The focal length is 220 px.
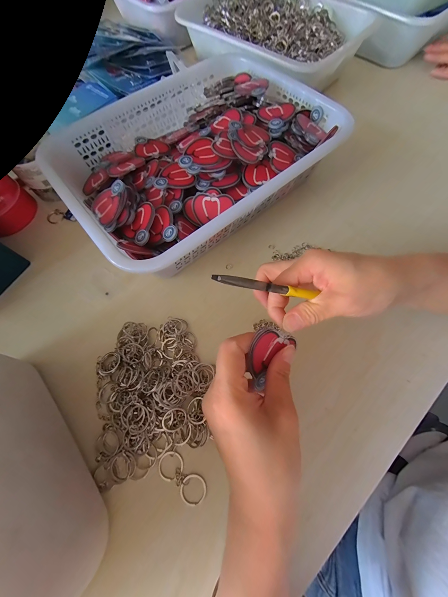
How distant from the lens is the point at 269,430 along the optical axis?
14.1 centimetres

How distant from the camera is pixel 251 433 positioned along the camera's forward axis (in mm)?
136

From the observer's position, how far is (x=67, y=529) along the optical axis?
153 millimetres

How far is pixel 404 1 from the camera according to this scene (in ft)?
1.38

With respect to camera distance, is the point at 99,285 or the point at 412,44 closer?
the point at 99,285

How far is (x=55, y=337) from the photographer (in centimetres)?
29.8

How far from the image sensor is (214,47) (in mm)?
409

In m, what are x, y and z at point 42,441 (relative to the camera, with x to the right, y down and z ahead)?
(-0.146, 0.116, 0.179)

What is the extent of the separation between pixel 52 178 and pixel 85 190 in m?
0.06

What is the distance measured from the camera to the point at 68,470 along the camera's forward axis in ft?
0.61

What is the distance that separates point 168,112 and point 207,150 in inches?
6.27

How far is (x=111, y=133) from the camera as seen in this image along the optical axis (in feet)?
1.07

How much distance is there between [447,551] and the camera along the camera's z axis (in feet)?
0.55

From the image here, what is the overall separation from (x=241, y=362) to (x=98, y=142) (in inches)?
14.78

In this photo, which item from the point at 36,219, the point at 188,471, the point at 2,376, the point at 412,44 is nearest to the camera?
the point at 2,376

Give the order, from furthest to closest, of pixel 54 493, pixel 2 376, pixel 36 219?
pixel 36 219 → pixel 2 376 → pixel 54 493

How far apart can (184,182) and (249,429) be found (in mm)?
275

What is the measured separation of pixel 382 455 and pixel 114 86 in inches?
27.10

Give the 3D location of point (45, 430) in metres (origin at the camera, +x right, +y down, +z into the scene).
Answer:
(-0.153, 0.113, 0.191)

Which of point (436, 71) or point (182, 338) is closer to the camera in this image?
point (182, 338)

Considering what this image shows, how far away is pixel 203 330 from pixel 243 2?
634mm

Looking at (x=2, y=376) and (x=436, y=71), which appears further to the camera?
(x=436, y=71)

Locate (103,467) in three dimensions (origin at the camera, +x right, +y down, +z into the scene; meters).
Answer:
(-0.119, 0.166, 0.218)
